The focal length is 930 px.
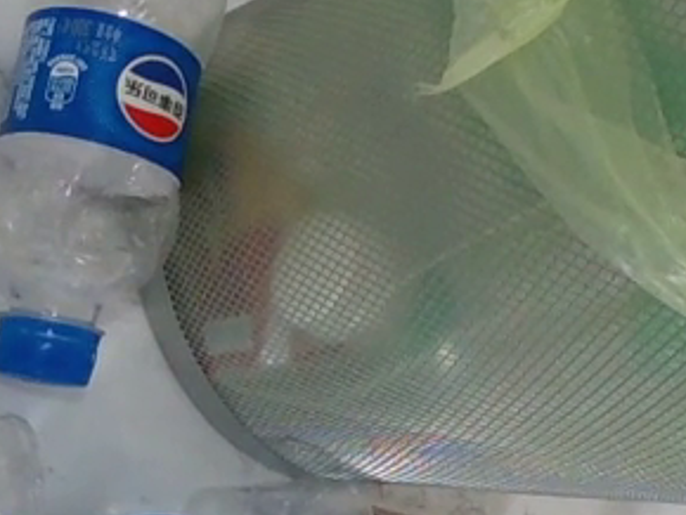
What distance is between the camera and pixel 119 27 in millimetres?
293

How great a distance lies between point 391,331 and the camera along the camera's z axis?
0.903ft

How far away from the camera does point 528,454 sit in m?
0.28

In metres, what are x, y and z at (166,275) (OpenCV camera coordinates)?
(-0.063, 0.007, 0.340)

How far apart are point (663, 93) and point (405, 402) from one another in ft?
0.44

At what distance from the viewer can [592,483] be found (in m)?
0.28

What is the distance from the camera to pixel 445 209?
0.25 meters

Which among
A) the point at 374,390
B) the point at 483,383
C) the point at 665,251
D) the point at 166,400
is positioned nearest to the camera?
the point at 665,251

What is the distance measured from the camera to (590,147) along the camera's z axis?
0.20 m

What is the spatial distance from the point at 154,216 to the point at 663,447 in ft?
0.56

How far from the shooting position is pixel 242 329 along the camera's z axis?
0.32 meters

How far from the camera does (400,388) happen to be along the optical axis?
28.5 centimetres

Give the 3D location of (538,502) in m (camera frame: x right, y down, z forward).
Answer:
(0.114, 0.143, 0.528)

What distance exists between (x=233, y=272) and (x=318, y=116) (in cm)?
6.3

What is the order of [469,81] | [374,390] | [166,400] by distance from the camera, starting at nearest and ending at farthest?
[469,81], [374,390], [166,400]

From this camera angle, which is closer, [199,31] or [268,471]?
[199,31]

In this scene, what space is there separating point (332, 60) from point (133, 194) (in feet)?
0.24

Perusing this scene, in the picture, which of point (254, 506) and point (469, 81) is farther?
point (254, 506)

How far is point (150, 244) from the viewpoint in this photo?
0.30 meters

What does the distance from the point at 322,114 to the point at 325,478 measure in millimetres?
155

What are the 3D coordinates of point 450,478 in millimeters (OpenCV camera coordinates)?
(38, 79, 325)

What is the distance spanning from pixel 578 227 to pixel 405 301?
0.219 ft
